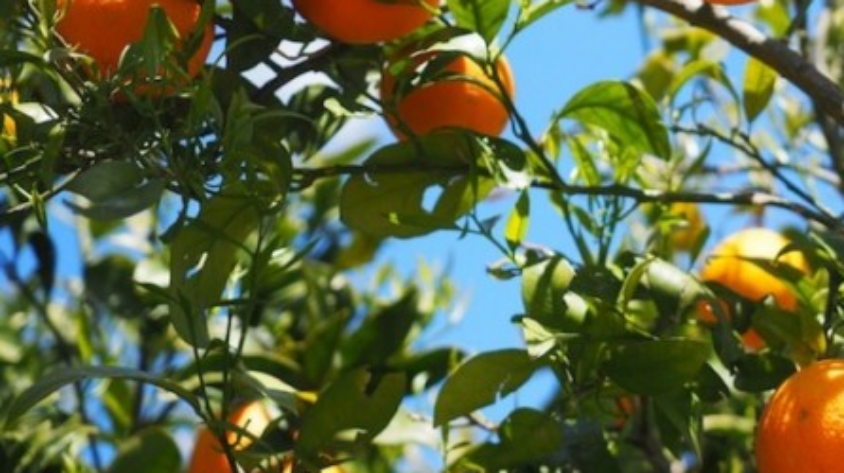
Given 2 meters, is the green leaf at (413, 184) nearer the camera than that? Return a boolean. -> True
I want to know how far the sunlit leaf at (619, 116) is from the camera. -> About 1.27 meters.
0.54 meters — is point (386, 199) closer than that to the camera? Return a boolean. -> False
What is the distance between the camera and point (398, 180)? -> About 1.23 meters.
Give me the direct distance from the green leaf at (413, 184) to the sunlit leaf at (619, 116). -> About 0.11 meters.
What's the 3D distance point (386, 199) to point (398, 180)? -> About 0.01 meters.
How far away does point (807, 333) sit from the point where this was shot? -> About 1.25 meters.
